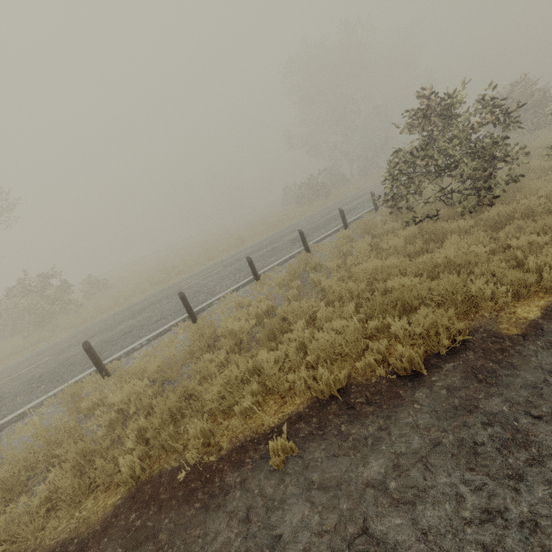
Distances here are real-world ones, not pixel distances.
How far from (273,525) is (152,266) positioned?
2994 cm

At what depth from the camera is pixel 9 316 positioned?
17672 millimetres

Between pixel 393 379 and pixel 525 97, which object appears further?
pixel 525 97

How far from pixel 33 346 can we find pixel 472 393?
18766mm

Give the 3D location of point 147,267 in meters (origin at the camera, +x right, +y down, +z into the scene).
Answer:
(-13.03, -0.83, 27.89)

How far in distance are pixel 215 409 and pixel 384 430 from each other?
250 cm

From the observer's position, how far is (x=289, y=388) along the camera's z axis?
4453 millimetres

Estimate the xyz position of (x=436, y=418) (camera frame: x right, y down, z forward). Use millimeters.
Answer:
(1842, 1634, 3160)

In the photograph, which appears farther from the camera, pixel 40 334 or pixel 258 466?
pixel 40 334

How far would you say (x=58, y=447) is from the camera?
446 centimetres

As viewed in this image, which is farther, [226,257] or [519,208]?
[226,257]

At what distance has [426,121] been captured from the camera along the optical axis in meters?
7.07

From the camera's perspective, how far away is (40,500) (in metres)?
3.63

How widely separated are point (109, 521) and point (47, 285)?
1819cm

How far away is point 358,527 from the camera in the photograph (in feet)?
8.23

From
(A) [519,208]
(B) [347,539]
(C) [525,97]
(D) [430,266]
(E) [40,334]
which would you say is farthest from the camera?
(C) [525,97]

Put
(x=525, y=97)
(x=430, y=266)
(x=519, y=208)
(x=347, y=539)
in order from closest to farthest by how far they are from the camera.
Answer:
(x=347, y=539) < (x=430, y=266) < (x=519, y=208) < (x=525, y=97)

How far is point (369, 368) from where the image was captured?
4164 mm

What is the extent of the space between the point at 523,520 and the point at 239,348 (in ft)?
15.6

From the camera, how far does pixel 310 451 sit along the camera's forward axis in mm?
3342

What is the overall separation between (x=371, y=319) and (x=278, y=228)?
662 inches

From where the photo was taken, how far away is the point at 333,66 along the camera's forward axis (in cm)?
3388

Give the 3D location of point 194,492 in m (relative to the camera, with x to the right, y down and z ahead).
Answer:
(-1.00, 2.65, 3.39)
